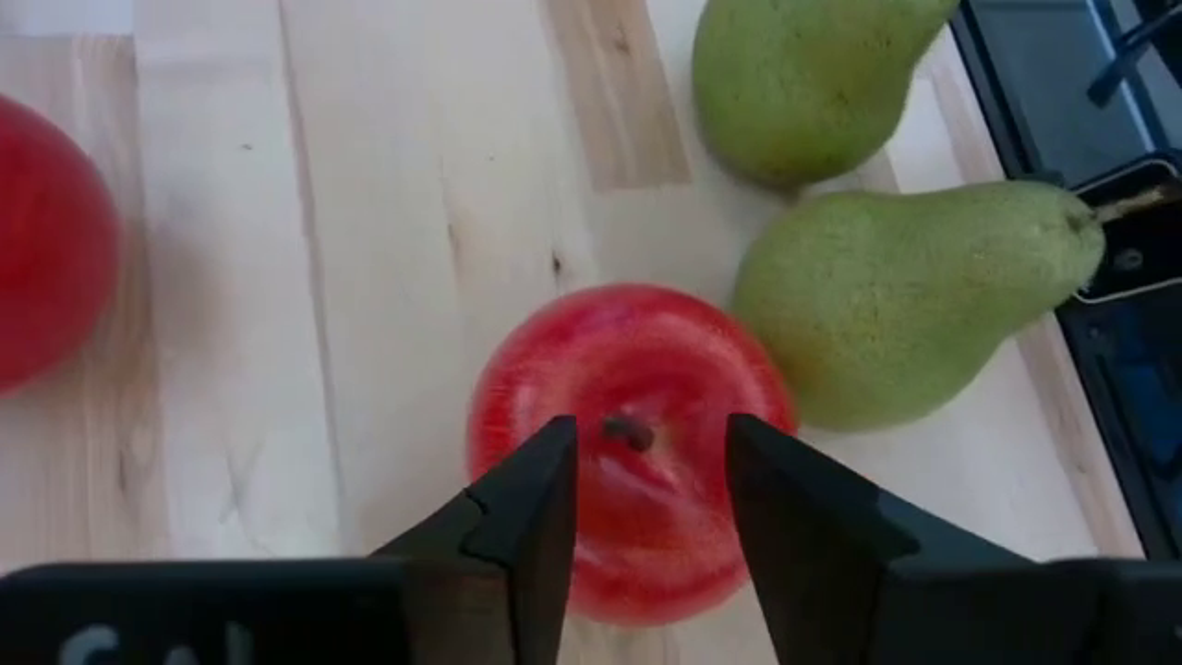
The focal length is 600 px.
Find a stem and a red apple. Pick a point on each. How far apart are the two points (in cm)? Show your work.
Stem: at (625, 427), depth ≈ 12.0 cm
Red apple: at (630, 357), depth ≈ 12.2 cm
Offset across the image ≈ 1.4 cm
Depth offset = 12.2 − 12.0 = 0.2 cm
Total distance = √(offset across the image² + depth offset²) = √(1.4² + 0.2²) = 1.4 cm
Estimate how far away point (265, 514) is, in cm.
16.8
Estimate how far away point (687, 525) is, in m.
0.117
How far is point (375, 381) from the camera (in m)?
0.182
